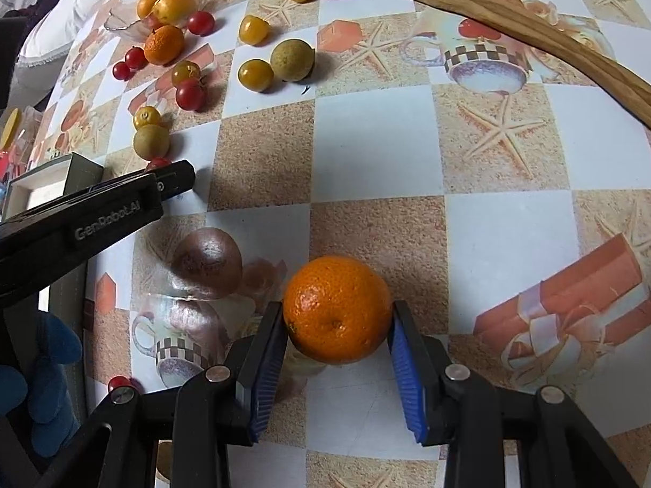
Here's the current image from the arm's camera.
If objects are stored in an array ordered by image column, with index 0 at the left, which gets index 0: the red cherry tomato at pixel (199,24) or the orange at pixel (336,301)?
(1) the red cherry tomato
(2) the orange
(1)
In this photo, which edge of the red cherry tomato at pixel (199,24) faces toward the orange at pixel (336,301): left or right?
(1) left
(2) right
(2)
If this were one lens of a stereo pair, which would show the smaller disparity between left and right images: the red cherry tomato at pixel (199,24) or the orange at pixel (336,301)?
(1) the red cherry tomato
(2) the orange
(1)
